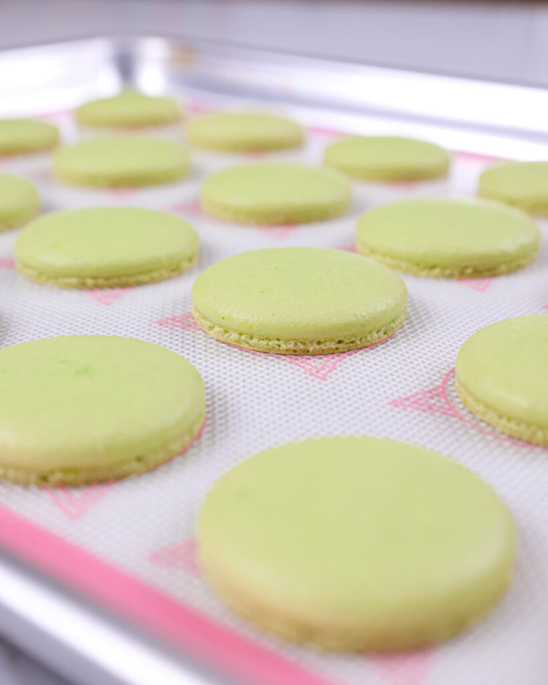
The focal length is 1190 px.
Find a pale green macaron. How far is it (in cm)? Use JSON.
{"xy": [356, 544], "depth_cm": 16.8}
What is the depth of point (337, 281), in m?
0.243
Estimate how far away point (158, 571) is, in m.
0.175
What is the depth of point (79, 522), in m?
0.184
